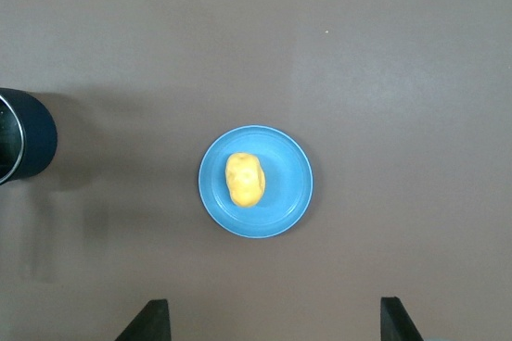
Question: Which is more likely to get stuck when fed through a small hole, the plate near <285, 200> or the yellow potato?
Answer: the plate

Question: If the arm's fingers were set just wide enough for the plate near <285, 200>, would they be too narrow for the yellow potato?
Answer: no

